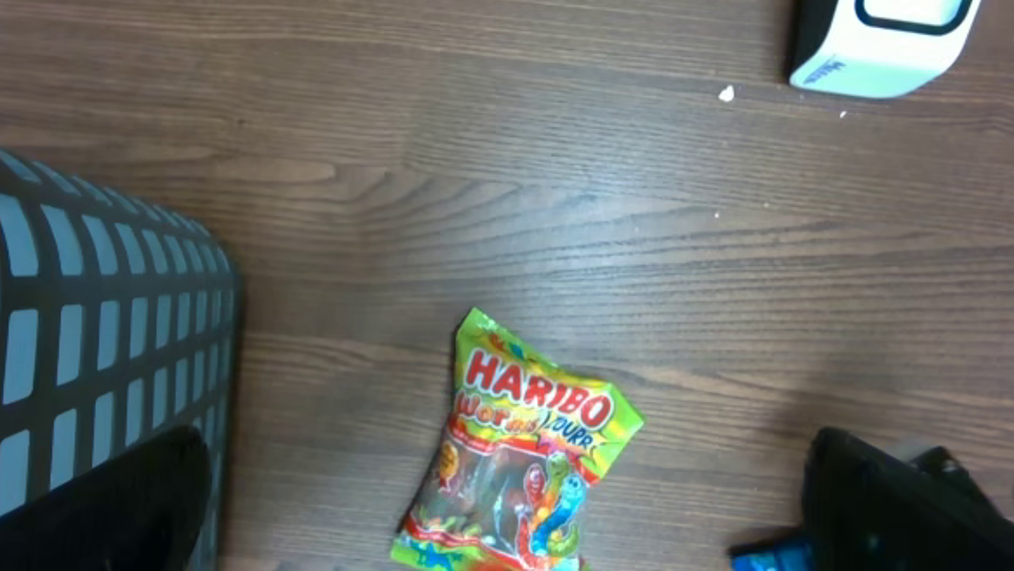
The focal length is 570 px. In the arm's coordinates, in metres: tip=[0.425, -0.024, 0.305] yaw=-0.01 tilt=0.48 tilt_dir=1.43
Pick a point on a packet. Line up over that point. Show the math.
Packet: pixel (543, 423)
Where the gripper would land: (468, 315)
Gap right in the picture ≈ 0.050 m
Gap up in the picture ≈ -0.070 m
Picture right, in the arm's axes = (cos(yaw), sin(yaw)) = (cos(-0.01), sin(-0.01)) = (1.000, -0.010)
Picture up, in the arm's axes = (-sin(yaw), cos(yaw)) = (0.010, 1.000)
Move = gap right · picture right + gap up · picture up = 0.050 · (1.000, -0.010) + (-0.070) · (0.010, 1.000) = (0.049, -0.071) m
Target = tip + move = (0.425, -0.024) + (0.049, -0.071) = (0.474, -0.095) m
Length of the move = √(0.049² + (-0.071)²) = 0.086 m
Lined up to begin with (within 0.02 m)? 0.086 ≥ 0.02, so no
